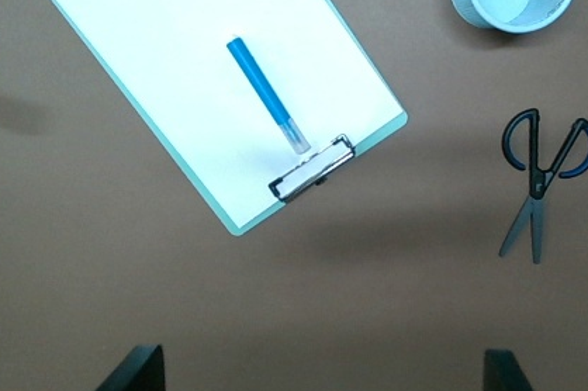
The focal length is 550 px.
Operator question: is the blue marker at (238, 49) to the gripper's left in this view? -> Yes
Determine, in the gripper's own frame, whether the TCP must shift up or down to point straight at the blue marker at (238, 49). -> up
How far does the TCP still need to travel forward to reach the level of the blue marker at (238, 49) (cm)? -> 37.4
